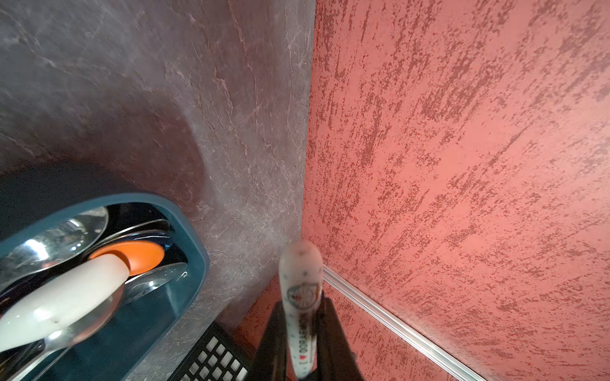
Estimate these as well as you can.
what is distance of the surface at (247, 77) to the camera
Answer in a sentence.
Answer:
Seen from the camera, the surface at (247, 77) lies at a depth of 0.232 meters.
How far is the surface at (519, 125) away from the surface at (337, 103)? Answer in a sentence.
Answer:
The straight-line distance between the surface at (519, 125) and the surface at (337, 103) is 0.228 meters.
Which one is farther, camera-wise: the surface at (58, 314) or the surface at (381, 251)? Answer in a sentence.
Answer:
Looking at the surface at (58, 314) and the surface at (381, 251), the one further back is the surface at (381, 251).
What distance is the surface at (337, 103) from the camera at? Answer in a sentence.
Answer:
Relative to the camera, the surface at (337, 103) sits at a depth of 0.356 meters.
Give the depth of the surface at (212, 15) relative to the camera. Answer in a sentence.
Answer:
Relative to the camera, the surface at (212, 15) sits at a depth of 0.172 meters.
